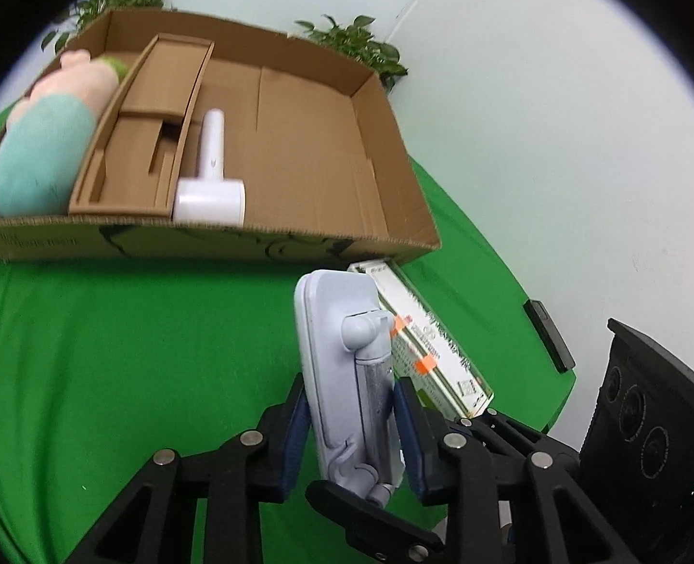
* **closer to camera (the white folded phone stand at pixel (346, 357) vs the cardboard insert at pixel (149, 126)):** The white folded phone stand
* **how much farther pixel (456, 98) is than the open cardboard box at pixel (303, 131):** 35.8 centimetres
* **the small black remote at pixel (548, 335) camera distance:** 45.0 centimetres
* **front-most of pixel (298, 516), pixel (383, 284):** Pixel (298, 516)
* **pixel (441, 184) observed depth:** 78.1 centimetres
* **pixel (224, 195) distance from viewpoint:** 20.6 centimetres
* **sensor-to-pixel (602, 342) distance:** 41.9 centimetres
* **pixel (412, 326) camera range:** 24.6 centimetres
